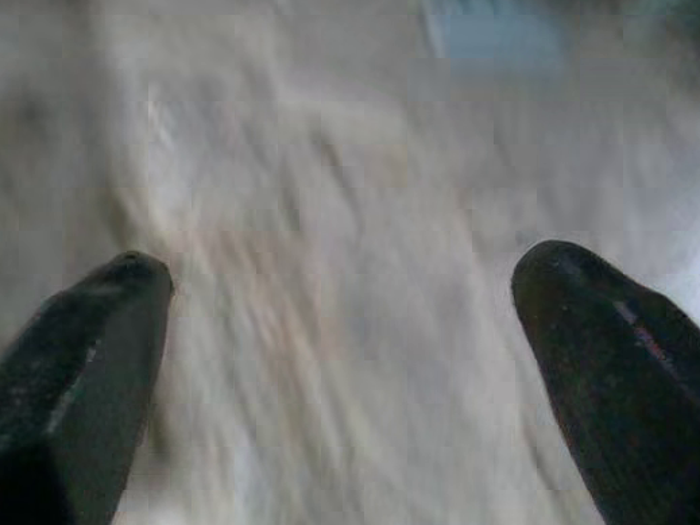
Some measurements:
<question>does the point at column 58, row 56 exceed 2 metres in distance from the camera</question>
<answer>no</answer>
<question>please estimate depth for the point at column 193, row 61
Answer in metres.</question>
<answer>Maybe 0.957 metres.</answer>
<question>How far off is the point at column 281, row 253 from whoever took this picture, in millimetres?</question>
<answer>Around 857 millimetres.</answer>
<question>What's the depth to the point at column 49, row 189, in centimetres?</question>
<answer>Close to 80.1 centimetres.</answer>
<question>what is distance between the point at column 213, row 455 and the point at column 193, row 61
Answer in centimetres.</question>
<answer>Approximately 66.5 centimetres.</answer>
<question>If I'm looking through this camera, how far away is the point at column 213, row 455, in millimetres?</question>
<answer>I'd say 708 millimetres.</answer>
